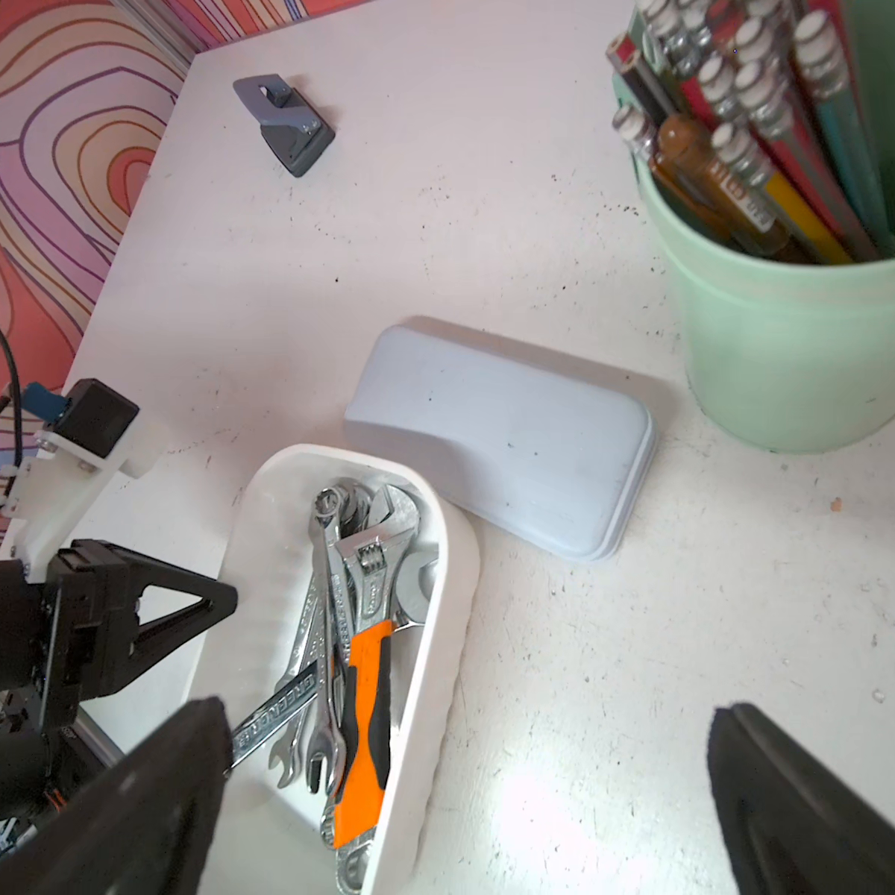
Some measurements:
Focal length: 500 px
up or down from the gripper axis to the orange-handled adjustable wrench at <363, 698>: down
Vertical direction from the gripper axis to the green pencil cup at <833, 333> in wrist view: up
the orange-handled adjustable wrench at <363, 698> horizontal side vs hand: left
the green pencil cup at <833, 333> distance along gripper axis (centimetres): 7.9
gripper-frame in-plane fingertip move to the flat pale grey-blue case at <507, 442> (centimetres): right: 1.2 / down: 4.5
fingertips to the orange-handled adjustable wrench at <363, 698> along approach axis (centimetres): 13.6
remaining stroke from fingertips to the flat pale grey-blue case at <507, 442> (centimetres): 20.9
